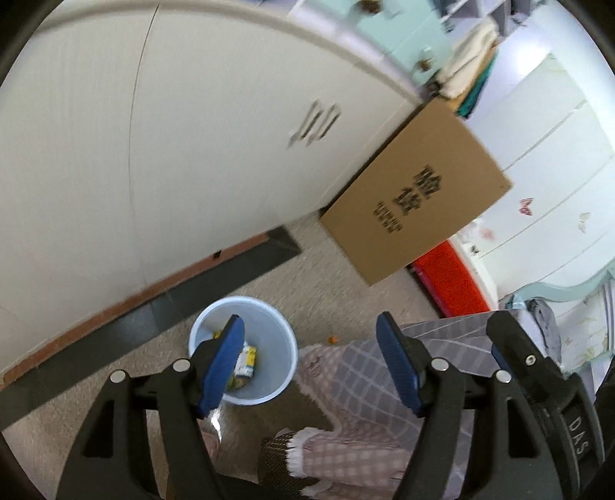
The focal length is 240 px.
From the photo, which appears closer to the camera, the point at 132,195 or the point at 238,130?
the point at 132,195

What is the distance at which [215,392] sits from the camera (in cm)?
7.3

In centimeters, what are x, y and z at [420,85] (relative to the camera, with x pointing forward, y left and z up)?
(69.9, -45.7, 70.5)

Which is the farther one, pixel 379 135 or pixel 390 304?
pixel 390 304

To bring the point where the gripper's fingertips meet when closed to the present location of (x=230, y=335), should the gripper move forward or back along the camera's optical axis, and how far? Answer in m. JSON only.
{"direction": "back", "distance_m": 0.032}

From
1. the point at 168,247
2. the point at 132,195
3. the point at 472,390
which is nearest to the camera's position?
the point at 472,390

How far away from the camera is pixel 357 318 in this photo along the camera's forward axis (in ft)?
3.354

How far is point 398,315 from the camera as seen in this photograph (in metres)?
1.173

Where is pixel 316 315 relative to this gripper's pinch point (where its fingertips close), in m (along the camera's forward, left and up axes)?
(0.790, -0.030, -0.198)

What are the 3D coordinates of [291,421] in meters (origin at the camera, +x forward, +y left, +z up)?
(0.652, 0.061, -0.549)

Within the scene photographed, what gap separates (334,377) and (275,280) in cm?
51.7

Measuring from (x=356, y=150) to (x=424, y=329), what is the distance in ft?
2.012

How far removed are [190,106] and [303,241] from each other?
33.76 inches

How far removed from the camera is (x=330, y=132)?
0.548 meters

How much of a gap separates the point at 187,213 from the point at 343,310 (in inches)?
29.84

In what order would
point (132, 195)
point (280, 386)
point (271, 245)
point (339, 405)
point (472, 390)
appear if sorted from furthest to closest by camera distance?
point (271, 245) > point (280, 386) > point (339, 405) > point (132, 195) > point (472, 390)

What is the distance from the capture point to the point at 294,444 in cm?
31.8

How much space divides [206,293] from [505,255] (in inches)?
68.57

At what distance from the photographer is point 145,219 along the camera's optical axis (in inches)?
14.52

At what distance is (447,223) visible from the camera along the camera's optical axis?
2.655 ft

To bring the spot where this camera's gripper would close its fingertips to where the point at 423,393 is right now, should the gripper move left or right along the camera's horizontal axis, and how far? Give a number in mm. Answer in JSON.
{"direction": "right", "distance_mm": 39}

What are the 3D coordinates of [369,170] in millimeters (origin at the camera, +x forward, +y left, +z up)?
(929, -252, 365)

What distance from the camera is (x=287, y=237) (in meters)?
1.043

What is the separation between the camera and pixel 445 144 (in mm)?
681

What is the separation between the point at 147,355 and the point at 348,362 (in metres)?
0.573

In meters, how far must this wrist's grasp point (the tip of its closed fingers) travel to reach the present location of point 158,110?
0.302

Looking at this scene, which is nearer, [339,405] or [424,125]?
[339,405]
